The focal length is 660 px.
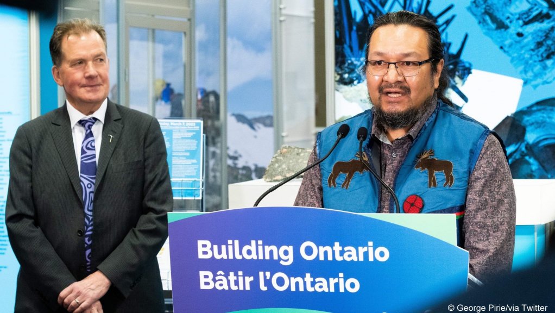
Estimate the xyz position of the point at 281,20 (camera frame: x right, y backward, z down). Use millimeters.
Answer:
(35, -6465, -1342)

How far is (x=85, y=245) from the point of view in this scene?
2107 mm

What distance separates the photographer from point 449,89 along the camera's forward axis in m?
4.47

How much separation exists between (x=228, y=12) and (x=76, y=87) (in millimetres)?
4606

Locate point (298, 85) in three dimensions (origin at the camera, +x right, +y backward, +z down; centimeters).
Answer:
(21, -657, -72)

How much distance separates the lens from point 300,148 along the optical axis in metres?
3.95

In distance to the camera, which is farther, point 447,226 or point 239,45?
point 239,45

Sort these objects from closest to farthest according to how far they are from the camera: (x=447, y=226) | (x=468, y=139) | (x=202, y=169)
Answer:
(x=447, y=226), (x=468, y=139), (x=202, y=169)

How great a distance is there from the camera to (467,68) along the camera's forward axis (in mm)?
4438

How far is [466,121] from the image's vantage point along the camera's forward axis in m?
1.70

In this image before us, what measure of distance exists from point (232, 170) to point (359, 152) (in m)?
5.13

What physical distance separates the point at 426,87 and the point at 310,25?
15.9 feet

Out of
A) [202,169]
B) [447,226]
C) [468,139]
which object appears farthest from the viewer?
[202,169]

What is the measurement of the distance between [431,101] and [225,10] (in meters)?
5.10

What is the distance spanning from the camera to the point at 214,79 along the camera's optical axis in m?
6.58

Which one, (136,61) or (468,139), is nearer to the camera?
(468,139)

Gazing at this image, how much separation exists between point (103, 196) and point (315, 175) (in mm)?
729

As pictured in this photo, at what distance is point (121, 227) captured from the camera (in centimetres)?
214

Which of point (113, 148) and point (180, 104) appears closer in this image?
point (113, 148)

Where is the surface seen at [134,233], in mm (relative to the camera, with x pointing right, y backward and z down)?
(-468, -2145, 252)

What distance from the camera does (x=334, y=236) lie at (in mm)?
1156

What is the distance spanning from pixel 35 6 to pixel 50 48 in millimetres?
2147

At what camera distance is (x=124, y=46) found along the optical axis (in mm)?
5512
